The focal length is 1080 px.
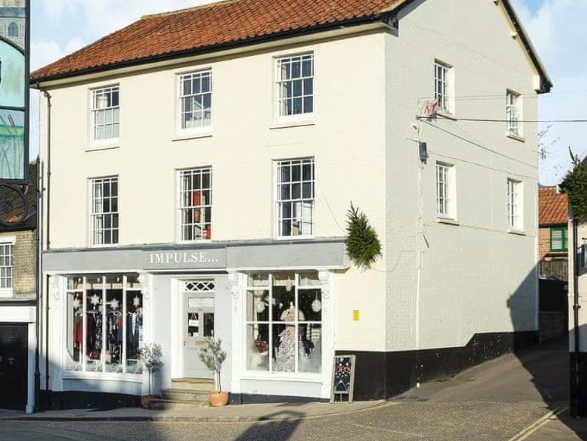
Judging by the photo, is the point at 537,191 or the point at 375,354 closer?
the point at 375,354

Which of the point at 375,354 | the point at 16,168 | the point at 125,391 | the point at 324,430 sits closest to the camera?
the point at 16,168

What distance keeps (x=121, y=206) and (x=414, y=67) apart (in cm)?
856

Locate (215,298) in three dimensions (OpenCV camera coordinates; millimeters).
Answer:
(-1893, 1900, 26395)

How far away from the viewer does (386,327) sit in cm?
2369

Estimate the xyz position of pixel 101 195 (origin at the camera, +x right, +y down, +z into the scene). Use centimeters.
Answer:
(-521, -67, 2912)

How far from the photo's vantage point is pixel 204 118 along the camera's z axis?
27.1 meters

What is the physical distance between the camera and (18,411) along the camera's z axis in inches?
1176

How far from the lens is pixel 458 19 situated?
2731 cm

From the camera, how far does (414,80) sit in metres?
25.2

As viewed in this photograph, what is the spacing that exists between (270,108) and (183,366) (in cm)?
682

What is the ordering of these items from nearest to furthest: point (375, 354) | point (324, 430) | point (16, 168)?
point (16, 168), point (324, 430), point (375, 354)

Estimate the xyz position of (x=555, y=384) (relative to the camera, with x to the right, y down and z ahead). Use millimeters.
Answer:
(5605, 3509, 23826)

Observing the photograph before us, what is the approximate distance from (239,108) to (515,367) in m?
9.15

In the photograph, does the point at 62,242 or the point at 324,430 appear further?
the point at 62,242

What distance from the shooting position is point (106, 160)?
28.7 metres

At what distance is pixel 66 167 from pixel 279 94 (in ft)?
23.8

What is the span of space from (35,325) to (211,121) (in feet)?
26.4

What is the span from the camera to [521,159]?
30.2 meters

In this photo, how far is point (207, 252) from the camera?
26.2 meters

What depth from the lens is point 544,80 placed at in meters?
31.6

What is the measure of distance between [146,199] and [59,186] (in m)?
3.37

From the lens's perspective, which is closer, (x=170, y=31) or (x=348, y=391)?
(x=348, y=391)
